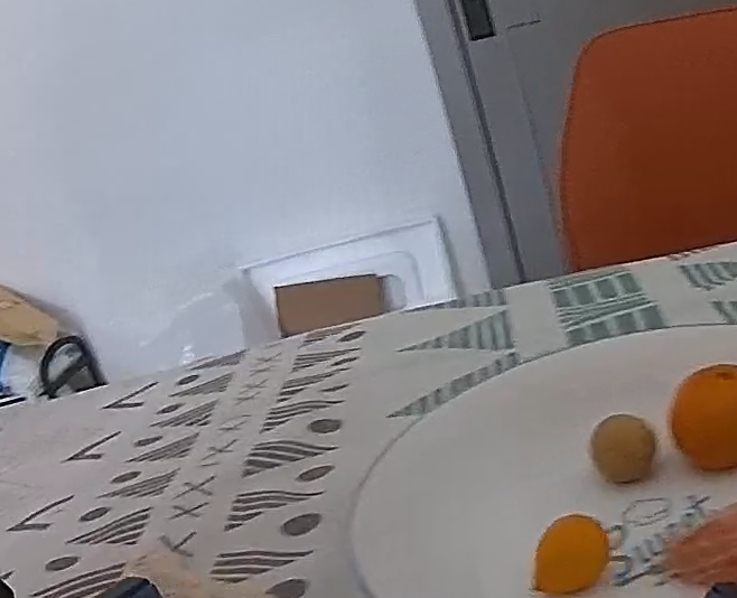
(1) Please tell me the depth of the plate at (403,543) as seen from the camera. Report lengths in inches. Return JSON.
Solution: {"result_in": 10.8}
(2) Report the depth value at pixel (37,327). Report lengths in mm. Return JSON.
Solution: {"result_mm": 1901}
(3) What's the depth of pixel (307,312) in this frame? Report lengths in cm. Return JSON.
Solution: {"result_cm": 187.2}
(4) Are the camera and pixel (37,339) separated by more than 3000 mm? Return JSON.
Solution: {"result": false}
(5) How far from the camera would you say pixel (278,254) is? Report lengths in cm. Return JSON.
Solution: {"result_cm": 189.6}
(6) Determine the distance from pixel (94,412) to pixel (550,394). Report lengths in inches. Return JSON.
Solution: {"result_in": 15.3}
